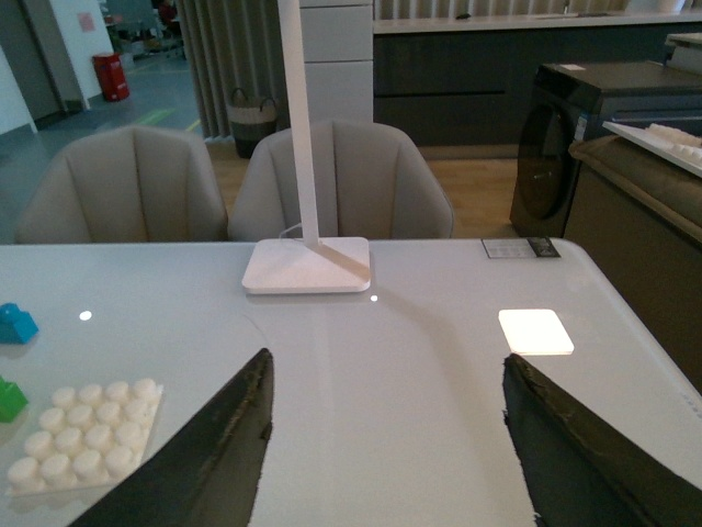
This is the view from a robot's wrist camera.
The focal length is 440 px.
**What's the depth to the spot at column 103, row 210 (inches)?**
41.1 in.

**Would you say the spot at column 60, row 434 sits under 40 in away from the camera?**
Yes.

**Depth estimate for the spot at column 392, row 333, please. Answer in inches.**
26.1 in.

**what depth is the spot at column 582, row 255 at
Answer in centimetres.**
83.6 cm.

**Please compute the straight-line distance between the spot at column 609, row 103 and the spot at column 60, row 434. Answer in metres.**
1.873 m.

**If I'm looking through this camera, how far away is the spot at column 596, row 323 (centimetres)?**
66.8 cm.

